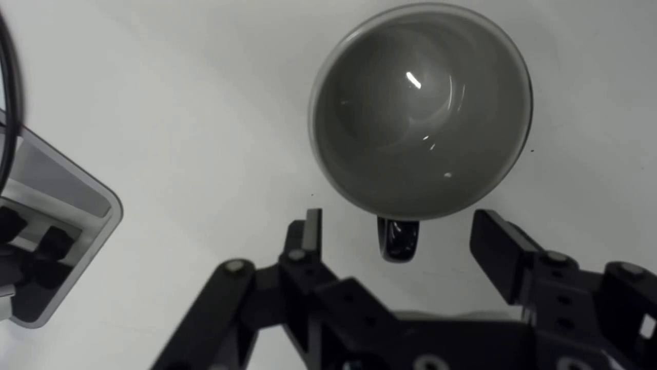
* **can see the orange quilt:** Nope
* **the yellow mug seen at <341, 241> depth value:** Not in view
* **sensor-to-point at <585, 161> distance:** 0.241 m
* **distance from camera to the point at <387, 72>:** 0.219 m
* **mug pixel:** <420, 112>
